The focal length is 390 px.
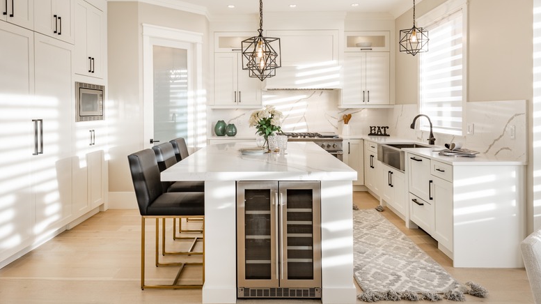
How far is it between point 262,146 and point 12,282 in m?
2.23

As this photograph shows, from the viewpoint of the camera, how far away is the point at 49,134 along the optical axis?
12.3 feet

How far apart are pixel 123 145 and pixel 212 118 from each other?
1.60 meters

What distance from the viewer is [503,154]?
3281mm

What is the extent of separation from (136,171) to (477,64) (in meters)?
3.25

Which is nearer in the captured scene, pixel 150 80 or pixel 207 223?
pixel 207 223

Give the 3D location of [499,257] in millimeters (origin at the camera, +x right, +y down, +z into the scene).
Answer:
(1805, 831, 3074)

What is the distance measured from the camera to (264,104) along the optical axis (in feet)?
21.0

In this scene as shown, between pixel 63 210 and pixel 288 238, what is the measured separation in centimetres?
268

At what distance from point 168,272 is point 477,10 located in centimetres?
367

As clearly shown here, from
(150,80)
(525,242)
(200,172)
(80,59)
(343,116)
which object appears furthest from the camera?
(343,116)

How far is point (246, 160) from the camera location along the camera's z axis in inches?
117

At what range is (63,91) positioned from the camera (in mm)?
3982

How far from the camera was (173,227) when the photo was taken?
3728 millimetres

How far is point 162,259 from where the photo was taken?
11.0ft

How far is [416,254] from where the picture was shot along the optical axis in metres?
3.39

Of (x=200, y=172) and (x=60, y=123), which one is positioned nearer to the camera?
(x=200, y=172)

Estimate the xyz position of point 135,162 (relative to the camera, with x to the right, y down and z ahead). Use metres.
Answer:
(-0.89, 0.07, 2.56)

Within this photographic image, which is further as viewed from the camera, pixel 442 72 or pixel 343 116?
pixel 343 116

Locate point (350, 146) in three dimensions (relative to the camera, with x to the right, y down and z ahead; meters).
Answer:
(1.22, -0.09, 5.93)

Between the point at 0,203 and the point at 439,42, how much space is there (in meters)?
4.77

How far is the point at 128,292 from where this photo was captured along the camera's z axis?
2.71 metres

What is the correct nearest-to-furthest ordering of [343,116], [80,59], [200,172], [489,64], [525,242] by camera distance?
1. [525,242]
2. [200,172]
3. [489,64]
4. [80,59]
5. [343,116]
